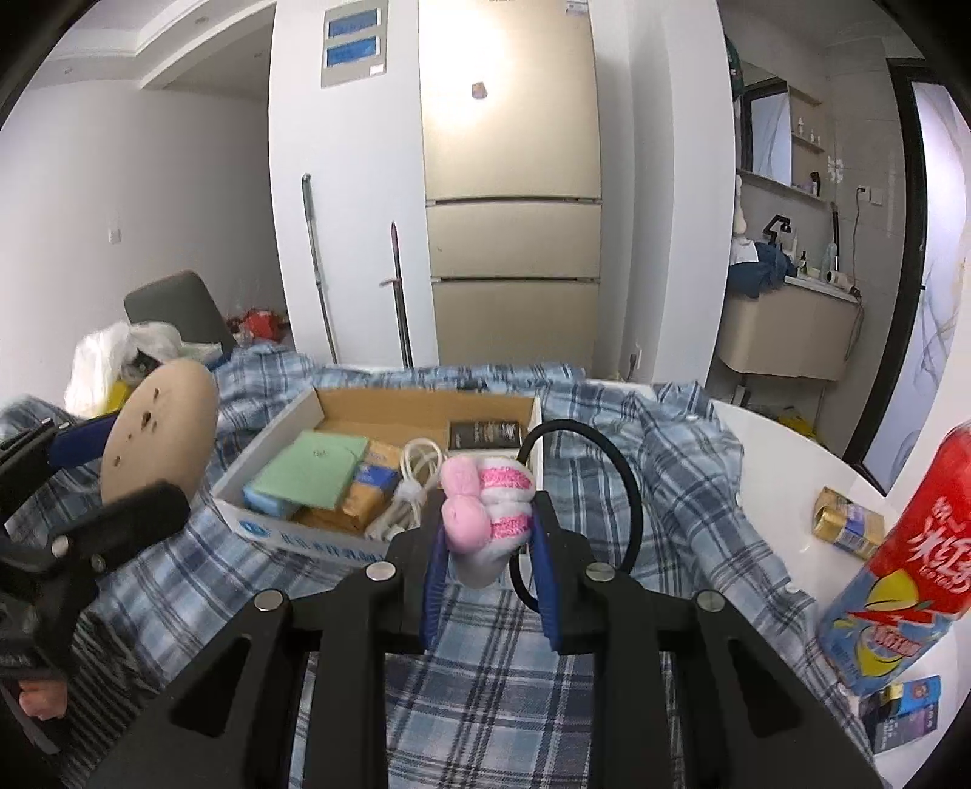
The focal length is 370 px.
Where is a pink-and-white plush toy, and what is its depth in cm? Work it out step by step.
Position in the image: (487, 510)
Opposite edges: (443, 521), (531, 521)
Size in pixels = 531 - 443 = 88 px
Actual size ≈ 2.4 cm
Depth = focal length × actual size / size in pixels = 370 × 2.4 / 88 = 10.1 cm
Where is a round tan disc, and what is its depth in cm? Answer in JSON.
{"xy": [163, 434], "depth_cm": 8.8}
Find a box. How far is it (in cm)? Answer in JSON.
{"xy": [395, 417], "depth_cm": 37.9}
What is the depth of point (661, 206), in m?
1.075
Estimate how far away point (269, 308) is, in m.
3.117
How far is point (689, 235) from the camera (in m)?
1.012
